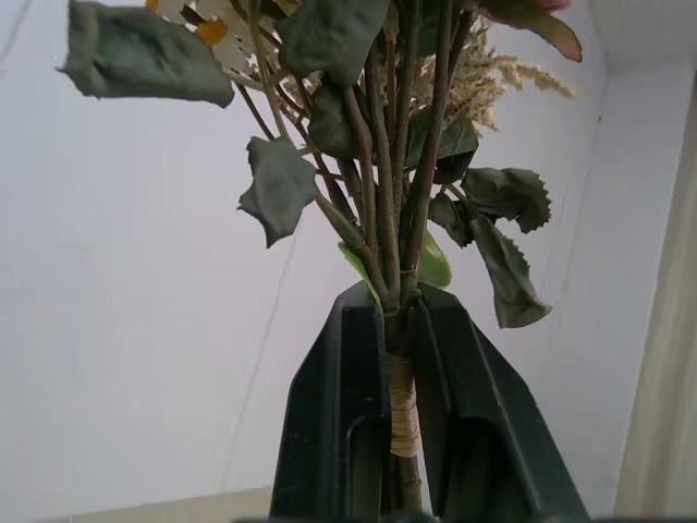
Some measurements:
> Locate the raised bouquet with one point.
(x=383, y=163)
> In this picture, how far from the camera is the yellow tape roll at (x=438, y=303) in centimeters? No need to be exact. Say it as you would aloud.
No yellow tape roll in this image.
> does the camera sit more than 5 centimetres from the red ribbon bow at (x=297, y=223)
No red ribbon bow in this image.
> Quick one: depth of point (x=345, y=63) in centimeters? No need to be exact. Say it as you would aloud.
Eight centimetres.
